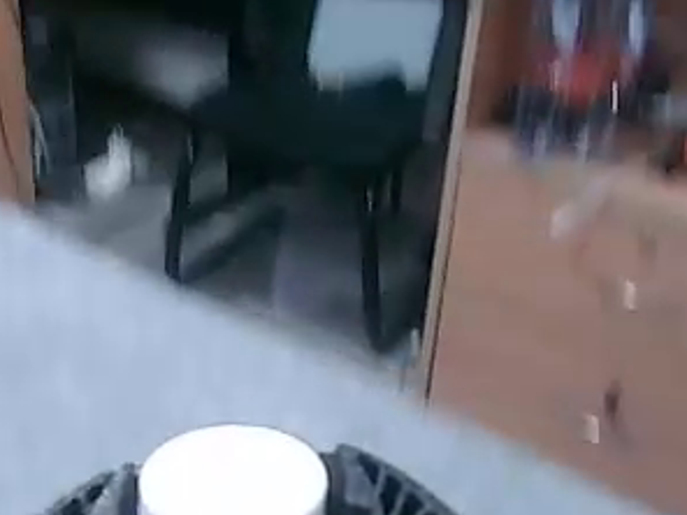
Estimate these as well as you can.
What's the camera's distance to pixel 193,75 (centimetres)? around 256.4cm
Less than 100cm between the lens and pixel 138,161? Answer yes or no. no
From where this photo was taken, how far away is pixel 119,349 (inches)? around 25.6in
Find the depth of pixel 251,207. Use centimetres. around 233.4cm
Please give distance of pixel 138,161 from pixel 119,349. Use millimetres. around 2099mm
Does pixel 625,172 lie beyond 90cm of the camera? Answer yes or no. yes
